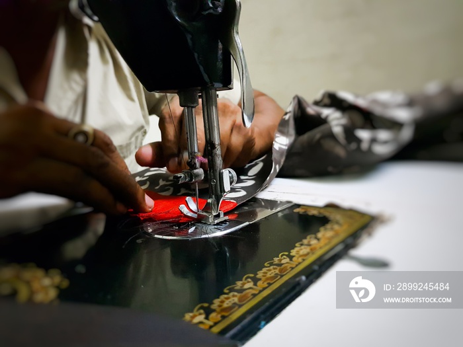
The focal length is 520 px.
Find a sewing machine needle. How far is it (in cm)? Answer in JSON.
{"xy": [197, 195], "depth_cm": 32.0}
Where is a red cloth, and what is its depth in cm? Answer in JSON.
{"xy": [172, 207], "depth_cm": 34.1}
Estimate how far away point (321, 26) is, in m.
0.30
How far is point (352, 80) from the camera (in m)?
0.30
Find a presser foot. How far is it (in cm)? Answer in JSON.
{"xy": [200, 213], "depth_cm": 32.2}
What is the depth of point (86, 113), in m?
0.26
